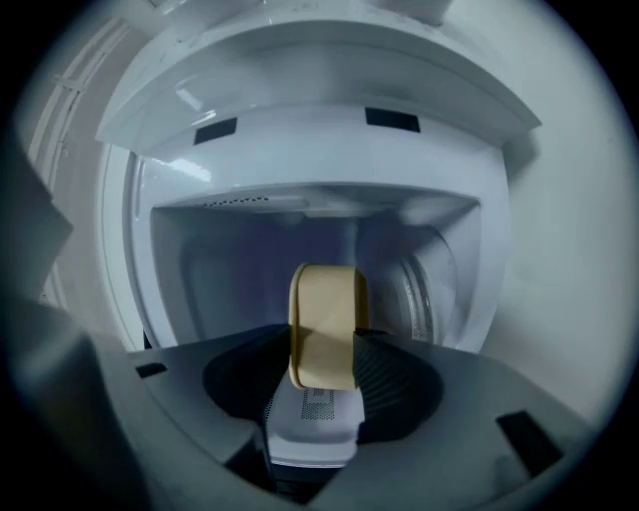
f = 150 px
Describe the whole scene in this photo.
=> A gripper with dark, ribbed fingers holds a pale yellow object with rounded ends. Behind it is an open white compartment with a shadowy, bluish interior and a curved, glossy panel above. The view is through a wide, fisheye-like lens with dark corners.
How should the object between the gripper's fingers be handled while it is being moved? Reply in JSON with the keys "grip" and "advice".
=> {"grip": "firm but gentle, on two opposite sides", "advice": "keep it steady and avoid bumping it against the surrounding white walls"}
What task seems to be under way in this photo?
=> Moving a held object into or out of an open compartment
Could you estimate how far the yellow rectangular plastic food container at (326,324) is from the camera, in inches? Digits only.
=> 3.6
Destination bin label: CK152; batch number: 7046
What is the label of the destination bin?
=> CK152
